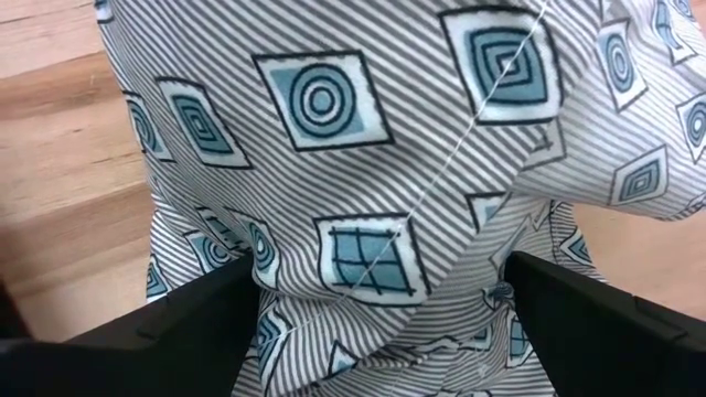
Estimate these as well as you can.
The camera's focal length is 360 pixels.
Of the point at (631,247) and the point at (417,216), the lower depth value goes to the point at (417,216).
Out of the point at (666,275) and the point at (426,215), the one further from the camera is the point at (666,275).
In the real scene, the point at (417,216) and the point at (666,275) are separated by 16.1 centimetres, point to point.
The point at (397,306) is at a depth of 6.9 centimetres.
The Euclidean distance from the point at (435,175) to the point at (397,306) measures 2.7 centimetres.
The picture puts the point at (435,175) at a depth of 6.1 centimetres.
The estimated depth of the point at (166,322) from the camera is 6.3 centimetres.
